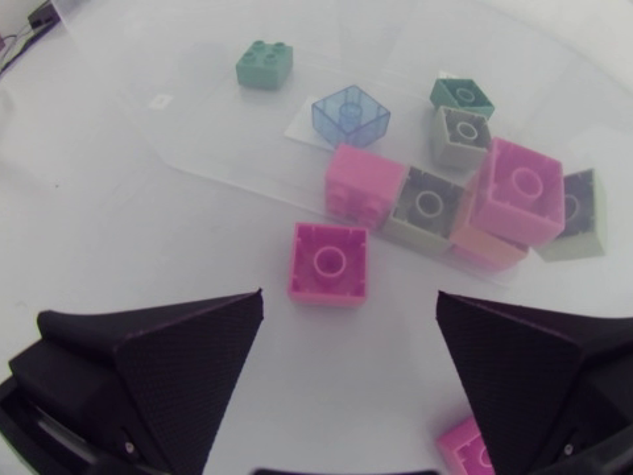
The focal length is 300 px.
<question>Is the loose brick more than 20 mm wide, edge to edge?</question>
<answer>yes</answer>
<question>How far away from the viewer does the loose brick sit? Reply in plain English.</question>
<answer>The loose brick has a depth from the camera of 128 mm.</answer>
